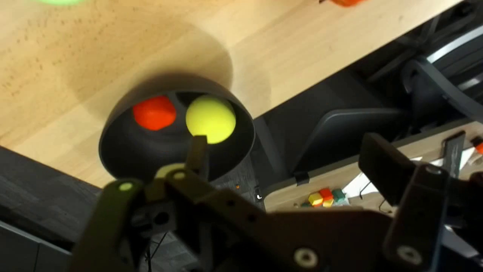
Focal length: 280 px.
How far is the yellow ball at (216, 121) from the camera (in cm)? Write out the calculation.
Real span ≈ 5.7 cm
Edges: (187, 111), (234, 127)
Apparent span = √((234 − 187)² + (127 − 111)²) = 50 px
Distance = focal length × real span / apparent span = 280 × 5.7 / 50 = 31.9 cm
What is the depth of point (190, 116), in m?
0.314
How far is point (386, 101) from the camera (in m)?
1.356
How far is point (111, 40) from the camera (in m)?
0.265
